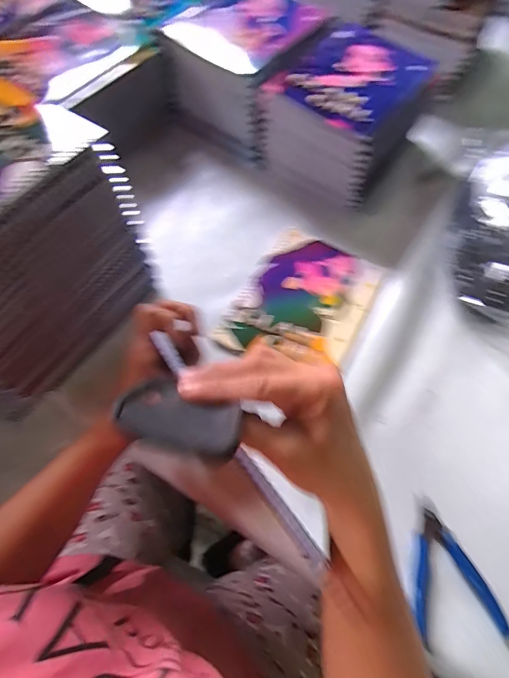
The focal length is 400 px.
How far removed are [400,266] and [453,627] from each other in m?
0.39

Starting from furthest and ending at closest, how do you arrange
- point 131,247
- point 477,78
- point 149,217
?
point 477,78 → point 149,217 → point 131,247

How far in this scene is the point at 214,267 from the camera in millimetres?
517

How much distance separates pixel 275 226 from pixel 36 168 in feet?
1.07

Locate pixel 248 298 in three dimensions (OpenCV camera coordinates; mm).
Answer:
(-8, -49, 493)

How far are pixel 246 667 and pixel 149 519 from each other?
207 mm

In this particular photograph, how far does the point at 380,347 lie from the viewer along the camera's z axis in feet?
1.55

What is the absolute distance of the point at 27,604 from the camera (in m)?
0.26

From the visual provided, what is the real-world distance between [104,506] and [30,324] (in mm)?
288

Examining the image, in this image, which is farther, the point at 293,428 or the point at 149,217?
the point at 149,217

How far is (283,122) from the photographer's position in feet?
1.74

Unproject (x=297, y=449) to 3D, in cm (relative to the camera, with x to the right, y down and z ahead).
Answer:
(2.4, 6.1, 22.4)

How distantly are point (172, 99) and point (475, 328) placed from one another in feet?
1.65

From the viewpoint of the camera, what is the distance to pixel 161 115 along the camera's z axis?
0.57 meters

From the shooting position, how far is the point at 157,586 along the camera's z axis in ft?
1.50

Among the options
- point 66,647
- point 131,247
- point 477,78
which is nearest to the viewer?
point 66,647

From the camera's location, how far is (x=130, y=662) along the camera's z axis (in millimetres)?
279

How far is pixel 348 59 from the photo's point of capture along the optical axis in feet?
1.72

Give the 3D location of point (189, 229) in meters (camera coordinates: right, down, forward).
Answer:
(-0.086, -0.145, 0.536)

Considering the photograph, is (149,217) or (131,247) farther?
(149,217)

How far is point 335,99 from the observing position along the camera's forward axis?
50.0 centimetres

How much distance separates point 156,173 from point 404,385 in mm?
465

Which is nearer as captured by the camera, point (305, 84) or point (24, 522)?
point (24, 522)
